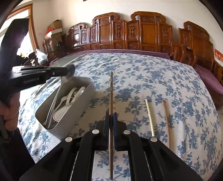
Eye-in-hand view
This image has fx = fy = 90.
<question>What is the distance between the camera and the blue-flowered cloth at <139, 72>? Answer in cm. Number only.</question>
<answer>37.3</answer>
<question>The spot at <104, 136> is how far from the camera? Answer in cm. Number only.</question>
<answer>7.3</answer>
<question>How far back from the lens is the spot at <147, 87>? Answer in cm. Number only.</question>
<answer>28.9</answer>
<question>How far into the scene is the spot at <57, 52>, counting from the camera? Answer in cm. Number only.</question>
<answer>145.0</answer>
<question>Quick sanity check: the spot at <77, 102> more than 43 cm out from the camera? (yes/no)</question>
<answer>no</answer>
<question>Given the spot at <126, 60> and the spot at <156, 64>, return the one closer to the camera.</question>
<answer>spot at <156, 64></answer>
